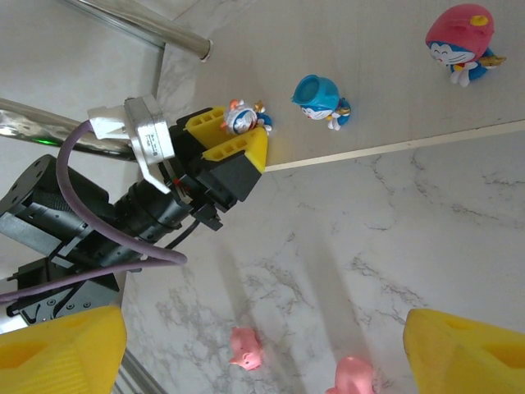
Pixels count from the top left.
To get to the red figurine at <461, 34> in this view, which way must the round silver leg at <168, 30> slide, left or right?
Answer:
right
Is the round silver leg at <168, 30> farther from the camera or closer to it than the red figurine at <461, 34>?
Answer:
farther
